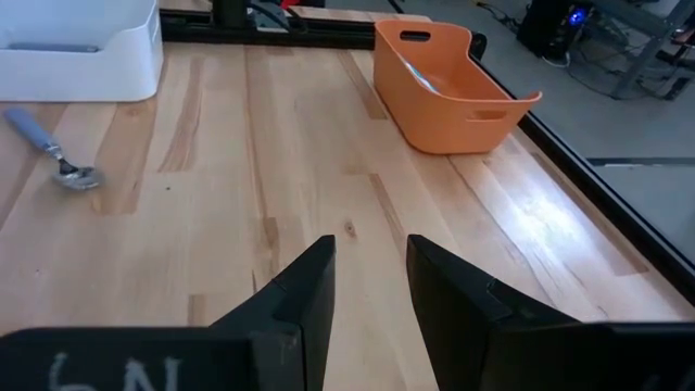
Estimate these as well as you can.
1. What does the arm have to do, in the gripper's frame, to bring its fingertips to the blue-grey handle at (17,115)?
About 326 millimetres left, 7 millimetres up and 244 millimetres forward.
